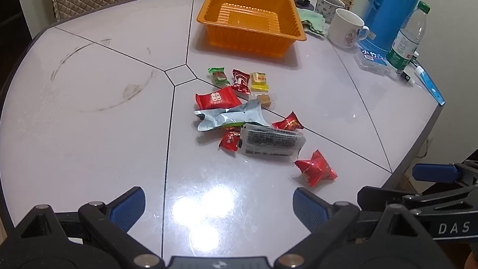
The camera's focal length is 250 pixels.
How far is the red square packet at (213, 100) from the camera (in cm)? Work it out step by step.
Actual span ≈ 6.4 cm
Endpoints: (197, 105), (236, 95)
Span in pixels = √((236 − 197)² + (105 − 95)²) = 40 px
Distance from the camera = focal length × actual span / span in pixels = 250 × 6.4 / 40 = 40.0 cm
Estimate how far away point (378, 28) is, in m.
0.533
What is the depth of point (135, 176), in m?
0.312
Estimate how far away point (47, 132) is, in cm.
33.1
